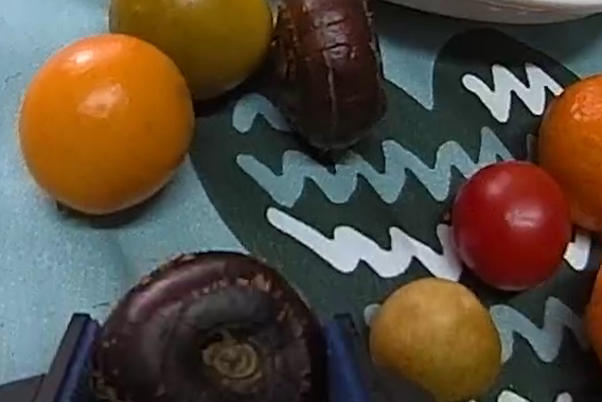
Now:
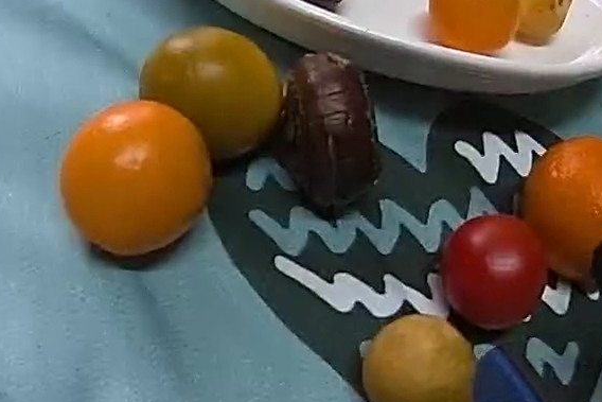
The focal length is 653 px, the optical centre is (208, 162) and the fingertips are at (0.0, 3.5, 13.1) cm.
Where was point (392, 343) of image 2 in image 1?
[404, 314]
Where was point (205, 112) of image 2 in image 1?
[184, 45]
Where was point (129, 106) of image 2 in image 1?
[98, 41]
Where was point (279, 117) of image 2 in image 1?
[269, 48]
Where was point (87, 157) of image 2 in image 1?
[50, 101]
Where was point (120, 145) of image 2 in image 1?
[87, 87]
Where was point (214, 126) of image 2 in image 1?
[195, 60]
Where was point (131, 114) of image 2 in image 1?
[100, 49]
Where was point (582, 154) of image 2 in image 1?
out of view
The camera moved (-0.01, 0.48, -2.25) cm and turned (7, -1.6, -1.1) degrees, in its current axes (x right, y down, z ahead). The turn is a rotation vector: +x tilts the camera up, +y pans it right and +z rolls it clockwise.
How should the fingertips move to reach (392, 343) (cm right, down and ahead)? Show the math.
Same point in image 1: (404, 314)
Lens distortion: large, but it mostly cancels out here
Without the rotation = (404, 314) rotated by (-7, 1.6, 1.1) degrees = (428, 407)
Shift in y = 407 − 343 = 64 px
Pixels from centre = 407 − 162 = 245 px
Depth = (focal length × move down − pixels from centre × move ahead) ÷ shift = (653 × 0.48 − 245 × (-2.25)) ÷ 64 = (313.44 − (-551.25)) ÷ 64 = 864.69 ÷ 64 = 13.5 cm
Right of the camera ≈ 4.0 cm
Down from the camera ≈ 4.0 cm
Offset = (right, down, depth) − fingertips = (4.0, 4.0, 13.5) − (0.0, 3.5, 13.1) = (4.0, 0.5, 0.4) cm
Would the fingertips close on that exact spot? maybe
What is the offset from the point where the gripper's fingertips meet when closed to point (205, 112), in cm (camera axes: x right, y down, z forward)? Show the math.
Same point in image 1: (184, 45)
Lens distortion: too large to triangulate
Depth ≈ 17.7 cm
Right of the camera = (x − centre x) × depth ÷ focal length = (205 − 208) × 17.7 ÷ 653 = -0.1 cm
Down from the camera = (y − centre y) × depth ÷ focal length = (112 − 162) × 17.7 ÷ 653 = -1.4 cm
Offset = (right, down, depth) − fingertips = (-0.1, -1.4, 17.7) − (0.0, 3.5, 13.1) = (-0.1, -4.9, 4.6) cm
Would the fingertips close on that exact spot? no
